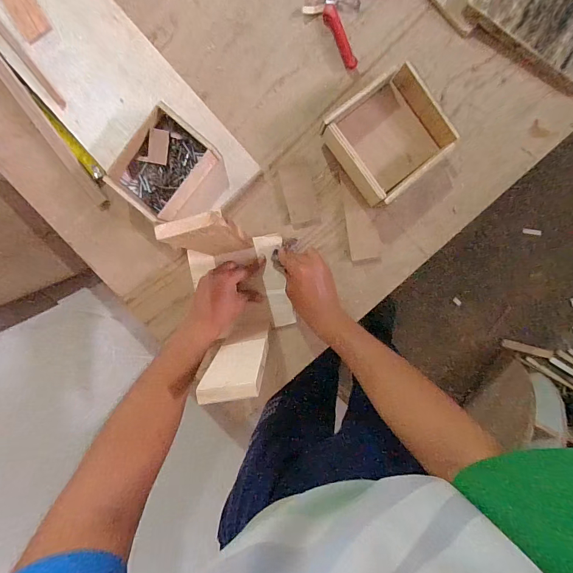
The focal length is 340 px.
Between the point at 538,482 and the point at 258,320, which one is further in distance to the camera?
the point at 258,320

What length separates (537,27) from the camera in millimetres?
504

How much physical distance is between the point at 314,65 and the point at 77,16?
0.382 metres

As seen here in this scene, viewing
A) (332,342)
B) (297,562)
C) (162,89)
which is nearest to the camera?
(297,562)

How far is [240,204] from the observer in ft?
1.828

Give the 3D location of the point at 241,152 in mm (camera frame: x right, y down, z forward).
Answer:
(-72, -216, 548)

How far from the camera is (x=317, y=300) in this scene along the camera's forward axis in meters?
0.479

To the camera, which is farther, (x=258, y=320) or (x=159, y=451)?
(x=258, y=320)

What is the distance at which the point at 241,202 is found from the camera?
0.557 meters

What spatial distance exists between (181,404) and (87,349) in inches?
27.05

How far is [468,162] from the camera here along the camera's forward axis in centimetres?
54.4

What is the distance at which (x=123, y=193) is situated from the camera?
51.7 centimetres

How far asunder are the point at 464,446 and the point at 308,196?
1.318ft

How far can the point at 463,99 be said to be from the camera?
53.6cm

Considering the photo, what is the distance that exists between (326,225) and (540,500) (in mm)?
418

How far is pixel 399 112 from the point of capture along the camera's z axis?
0.519m

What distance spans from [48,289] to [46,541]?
0.875 metres

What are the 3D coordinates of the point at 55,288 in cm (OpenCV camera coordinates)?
(-66.6, 0.4, 97.9)

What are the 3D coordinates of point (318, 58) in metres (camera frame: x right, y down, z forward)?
(0.051, -0.363, 0.542)

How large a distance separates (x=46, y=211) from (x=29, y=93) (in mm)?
188

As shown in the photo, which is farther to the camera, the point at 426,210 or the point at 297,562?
the point at 426,210

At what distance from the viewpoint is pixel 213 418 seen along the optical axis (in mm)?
1017

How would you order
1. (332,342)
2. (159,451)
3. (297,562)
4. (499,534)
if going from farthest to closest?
(332,342), (159,451), (297,562), (499,534)
